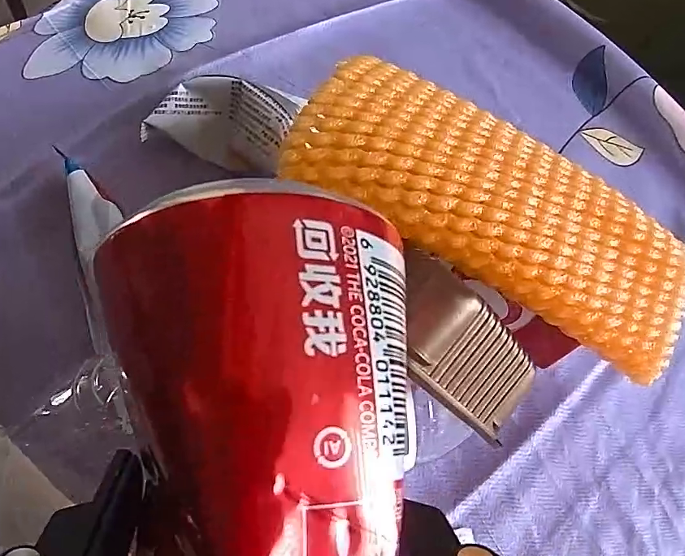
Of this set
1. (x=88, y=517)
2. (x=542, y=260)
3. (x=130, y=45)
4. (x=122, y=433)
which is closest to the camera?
(x=88, y=517)

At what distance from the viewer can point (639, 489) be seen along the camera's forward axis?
0.596 ft

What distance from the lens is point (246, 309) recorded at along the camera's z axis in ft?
0.27

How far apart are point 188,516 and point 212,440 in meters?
0.01

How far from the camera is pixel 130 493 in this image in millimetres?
85

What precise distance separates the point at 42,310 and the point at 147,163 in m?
0.09

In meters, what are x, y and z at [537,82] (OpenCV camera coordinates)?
(0.129, -0.127, 0.290)

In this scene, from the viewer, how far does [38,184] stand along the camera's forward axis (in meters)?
0.21

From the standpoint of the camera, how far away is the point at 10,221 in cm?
20.1

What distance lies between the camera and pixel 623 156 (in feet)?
0.89

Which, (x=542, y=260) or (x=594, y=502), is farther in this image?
(x=594, y=502)

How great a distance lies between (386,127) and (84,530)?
0.412 feet

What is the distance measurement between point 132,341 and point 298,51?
9.29 inches

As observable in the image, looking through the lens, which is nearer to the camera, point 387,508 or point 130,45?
point 387,508

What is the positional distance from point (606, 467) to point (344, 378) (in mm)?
164

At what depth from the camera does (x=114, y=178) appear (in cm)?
21.8

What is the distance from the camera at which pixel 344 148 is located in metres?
0.14

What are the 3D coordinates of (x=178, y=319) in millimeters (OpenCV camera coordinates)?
(-28, 7, 83)

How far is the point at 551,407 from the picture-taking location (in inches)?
7.59

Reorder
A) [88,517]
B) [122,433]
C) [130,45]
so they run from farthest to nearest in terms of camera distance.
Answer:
[130,45] → [122,433] → [88,517]

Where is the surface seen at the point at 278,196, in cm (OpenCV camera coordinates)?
(-1.1, -1.5, 9.1)

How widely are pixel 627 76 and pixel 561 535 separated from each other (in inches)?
11.01
